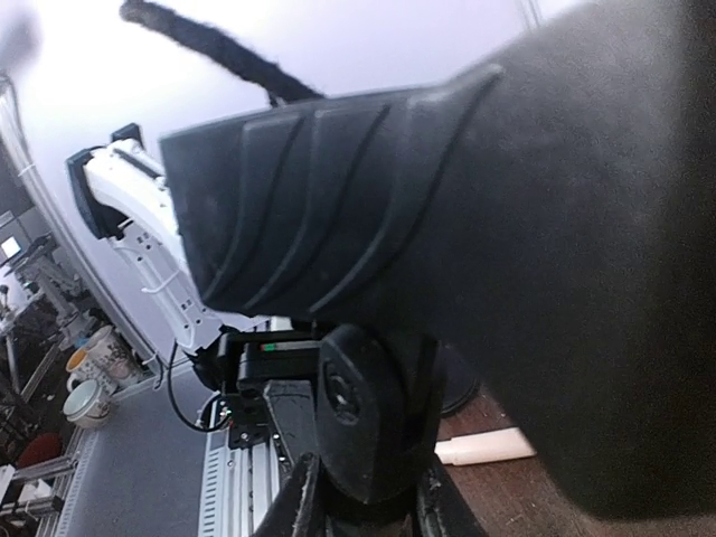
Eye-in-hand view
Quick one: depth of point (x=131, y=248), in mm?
about 397 mm
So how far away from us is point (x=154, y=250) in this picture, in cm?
about 42.0 cm
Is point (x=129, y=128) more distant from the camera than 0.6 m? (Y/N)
N
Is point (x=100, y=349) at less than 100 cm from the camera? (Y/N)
Y
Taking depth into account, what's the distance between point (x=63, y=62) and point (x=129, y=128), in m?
about 0.360 m
